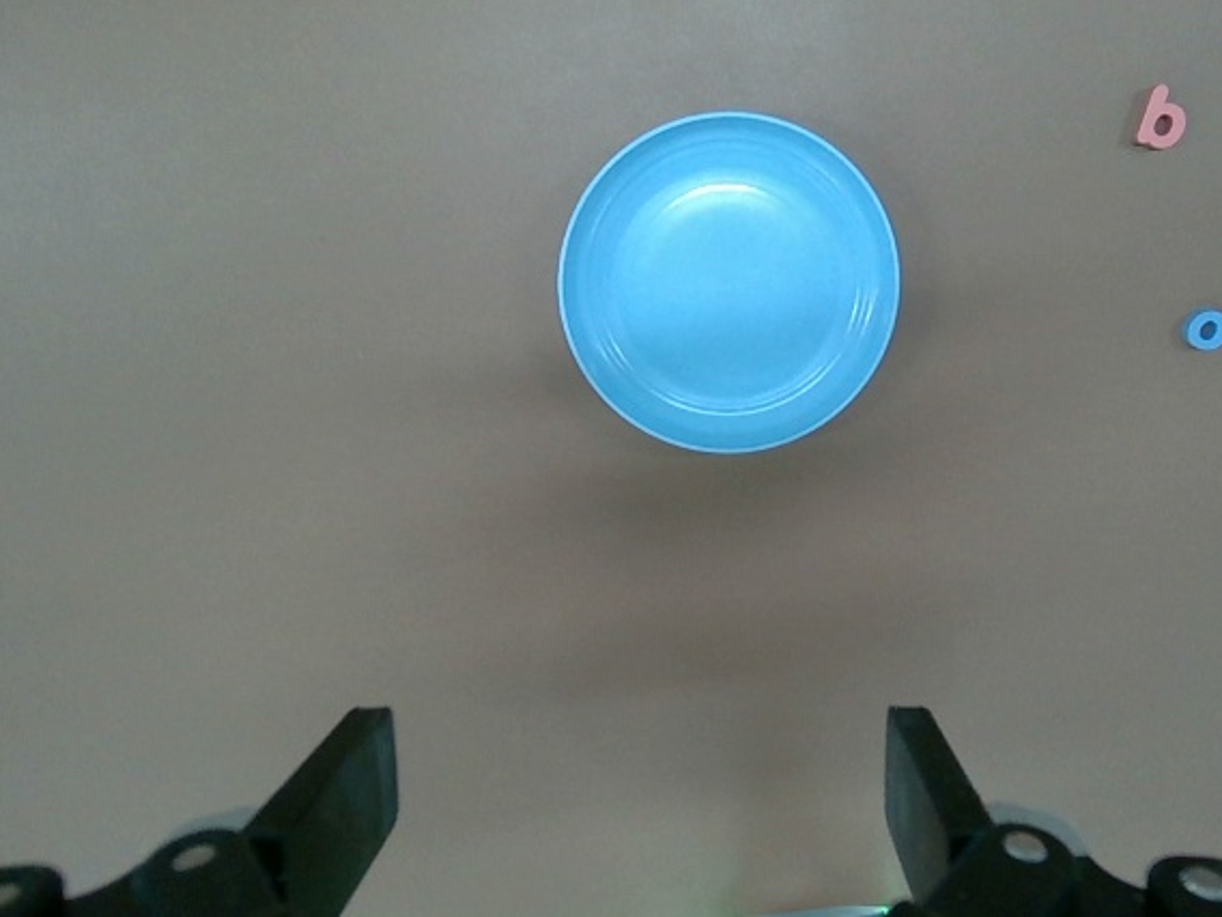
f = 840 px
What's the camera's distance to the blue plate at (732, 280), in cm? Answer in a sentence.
Along the camera's viewing axis, the blue plate at (732, 280) is 50.1 centimetres out.

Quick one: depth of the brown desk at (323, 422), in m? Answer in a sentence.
From where the picture was taken, the brown desk at (323, 422) is about 0.532 metres away.

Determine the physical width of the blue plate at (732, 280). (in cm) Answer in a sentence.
The breadth of the blue plate at (732, 280) is about 19.8 centimetres.

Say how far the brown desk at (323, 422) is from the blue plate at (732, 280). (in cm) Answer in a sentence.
Measured in 3D, the distance from the brown desk at (323, 422) to the blue plate at (732, 280) is 27.5 centimetres.

